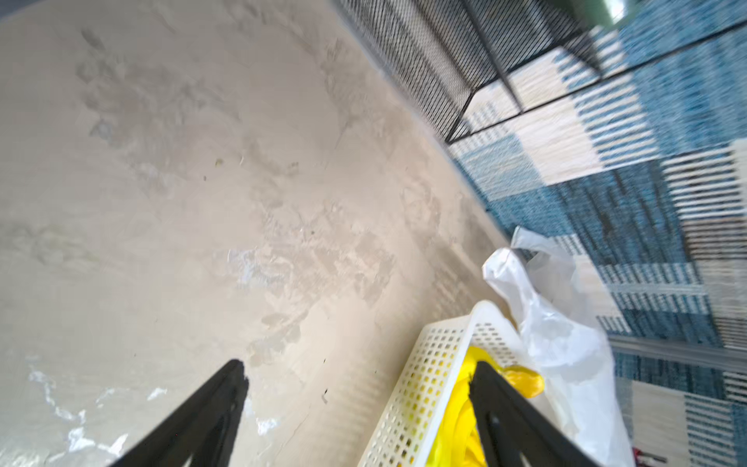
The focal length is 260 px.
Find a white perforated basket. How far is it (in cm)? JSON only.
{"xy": [400, 443], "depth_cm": 27.9}
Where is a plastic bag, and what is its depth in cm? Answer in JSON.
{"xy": [564, 337], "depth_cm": 36.3}
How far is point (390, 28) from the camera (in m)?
0.389
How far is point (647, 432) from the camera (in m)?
0.617
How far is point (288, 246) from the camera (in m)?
0.304
